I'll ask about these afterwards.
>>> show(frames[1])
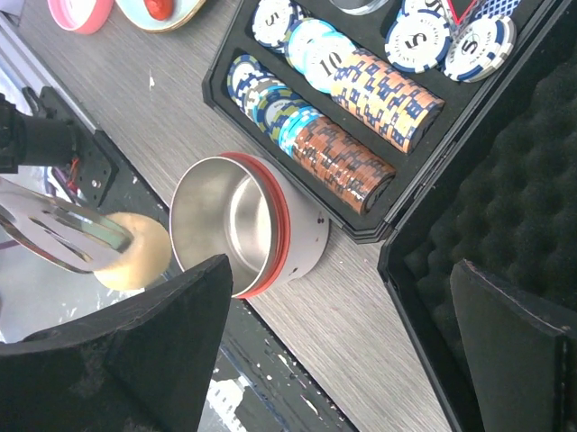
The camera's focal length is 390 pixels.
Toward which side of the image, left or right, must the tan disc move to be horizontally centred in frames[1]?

right

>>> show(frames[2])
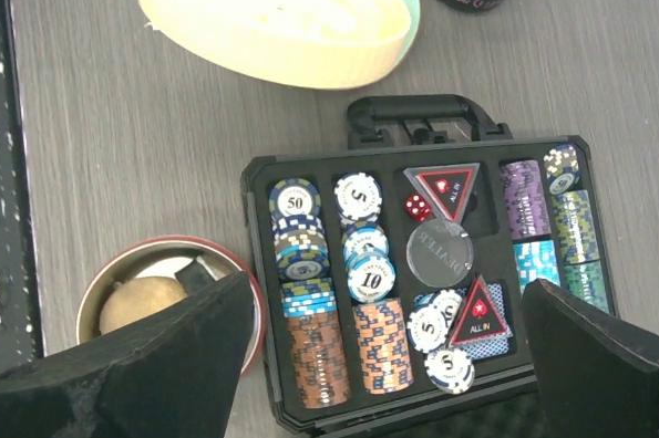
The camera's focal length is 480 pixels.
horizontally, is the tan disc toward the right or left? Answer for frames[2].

left

